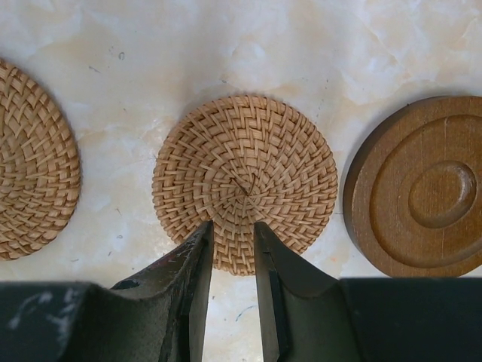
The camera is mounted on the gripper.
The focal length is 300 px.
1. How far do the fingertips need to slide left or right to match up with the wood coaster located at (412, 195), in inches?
right: 4.0 inches
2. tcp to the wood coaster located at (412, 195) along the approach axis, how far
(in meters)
0.021 meters
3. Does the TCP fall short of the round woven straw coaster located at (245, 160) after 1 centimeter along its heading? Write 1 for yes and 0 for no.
1
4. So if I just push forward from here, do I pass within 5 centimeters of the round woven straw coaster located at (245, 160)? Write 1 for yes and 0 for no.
1
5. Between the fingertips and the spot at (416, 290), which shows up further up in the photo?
the fingertips
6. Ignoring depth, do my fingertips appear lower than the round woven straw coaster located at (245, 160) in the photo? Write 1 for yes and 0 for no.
1
